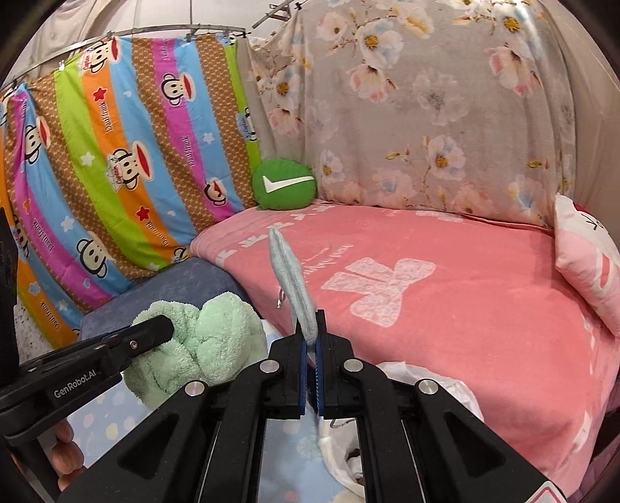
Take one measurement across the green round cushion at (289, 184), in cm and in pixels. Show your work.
Actual span ~ 34.9 cm
Edge pixels: (252, 184), (316, 184)
Span in the image = 316 - 252 = 64 px
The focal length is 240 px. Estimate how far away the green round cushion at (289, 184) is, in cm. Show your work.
Distance = focal length * actual span / span in the image = 240 * 34.9 / 64 = 130.9 cm
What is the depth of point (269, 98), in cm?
102.6
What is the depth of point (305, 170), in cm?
125.9
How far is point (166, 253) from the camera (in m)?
0.968
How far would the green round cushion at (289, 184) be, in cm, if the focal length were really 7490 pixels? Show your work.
Distance = focal length * actual span / span in the image = 7490 * 34.9 / 64 = 4084.4 cm
